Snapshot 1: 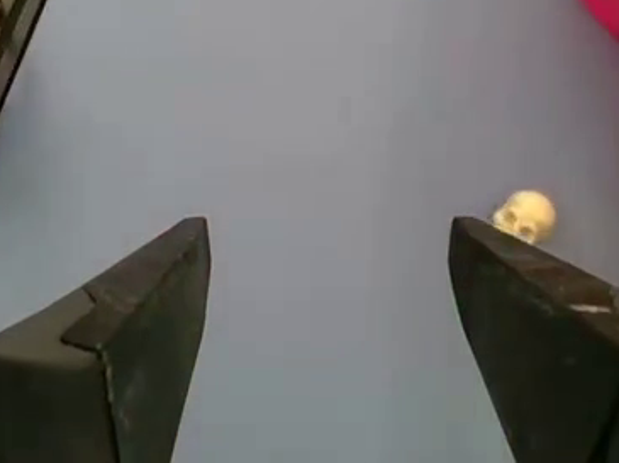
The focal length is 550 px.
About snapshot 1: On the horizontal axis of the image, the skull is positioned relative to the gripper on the right.
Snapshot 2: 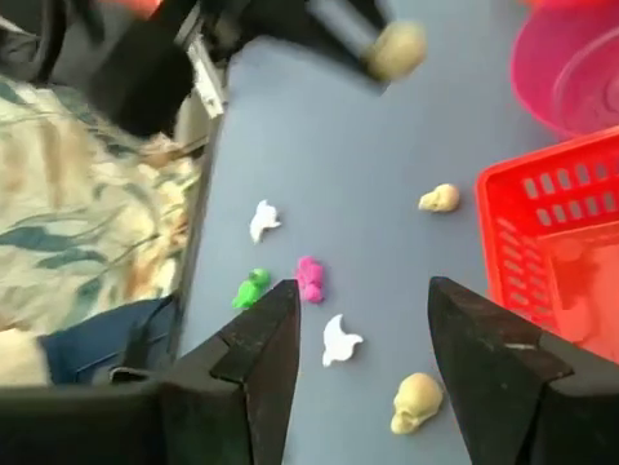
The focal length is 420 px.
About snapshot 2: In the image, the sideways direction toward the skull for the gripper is right.
